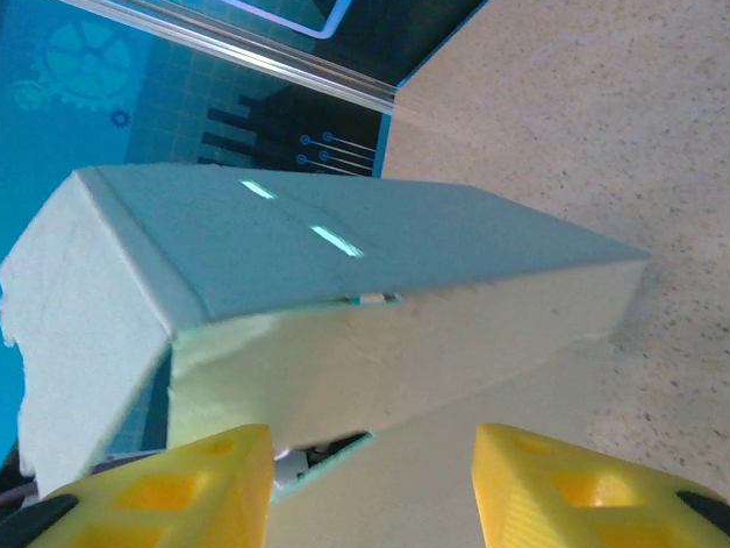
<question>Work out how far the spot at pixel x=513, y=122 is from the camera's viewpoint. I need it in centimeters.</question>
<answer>I'd say 45.9 centimeters.</answer>
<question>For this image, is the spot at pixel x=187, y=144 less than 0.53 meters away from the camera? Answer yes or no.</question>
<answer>No</answer>
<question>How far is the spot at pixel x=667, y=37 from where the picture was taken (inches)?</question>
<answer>Somewhere near 12.3 inches.</answer>
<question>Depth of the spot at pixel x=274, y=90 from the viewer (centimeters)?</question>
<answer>About 81.5 centimeters.</answer>
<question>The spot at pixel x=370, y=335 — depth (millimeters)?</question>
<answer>About 104 millimeters from the camera.</answer>
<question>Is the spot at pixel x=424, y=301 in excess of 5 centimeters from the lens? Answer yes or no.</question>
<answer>Yes</answer>
